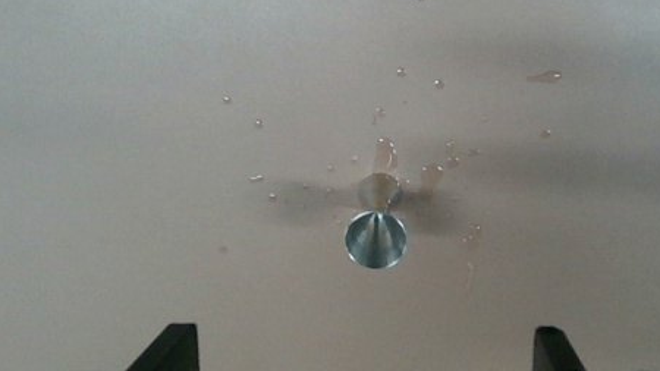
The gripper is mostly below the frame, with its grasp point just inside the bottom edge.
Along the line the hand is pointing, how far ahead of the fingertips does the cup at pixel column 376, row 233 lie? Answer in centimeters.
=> 27.7cm.
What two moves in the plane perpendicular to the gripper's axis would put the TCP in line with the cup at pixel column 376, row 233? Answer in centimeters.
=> Left: 1.0cm and down: 3.3cm.
